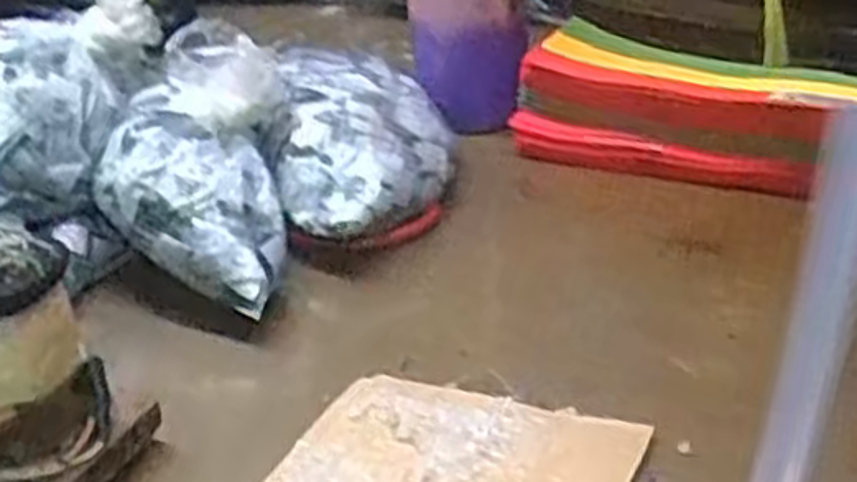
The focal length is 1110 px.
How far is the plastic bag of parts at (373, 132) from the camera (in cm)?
76.1
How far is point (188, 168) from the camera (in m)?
0.621
